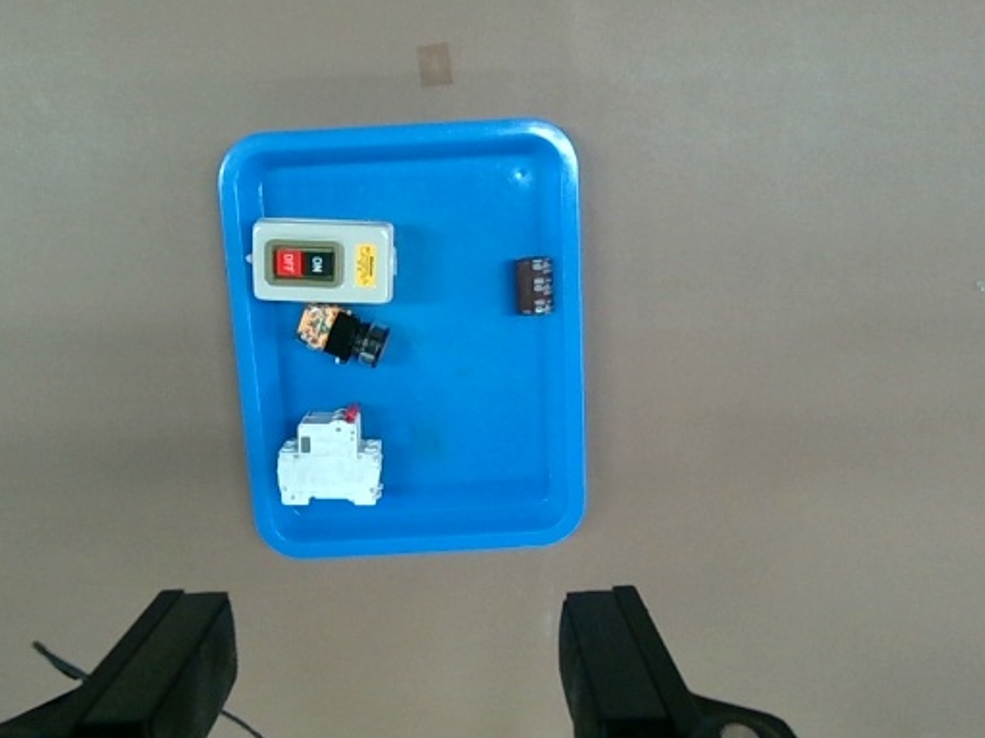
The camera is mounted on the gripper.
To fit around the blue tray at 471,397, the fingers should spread 0.263 m.
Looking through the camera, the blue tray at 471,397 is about 0.610 m away.
